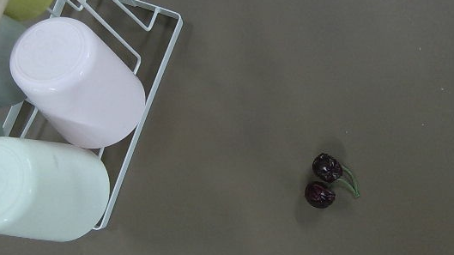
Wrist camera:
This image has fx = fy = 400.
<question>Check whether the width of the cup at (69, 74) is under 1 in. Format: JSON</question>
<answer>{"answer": false}</answer>
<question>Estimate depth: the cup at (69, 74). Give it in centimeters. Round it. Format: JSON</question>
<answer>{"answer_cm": 24}</answer>
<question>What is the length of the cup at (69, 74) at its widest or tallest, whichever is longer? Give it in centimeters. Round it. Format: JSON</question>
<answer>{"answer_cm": 10}</answer>
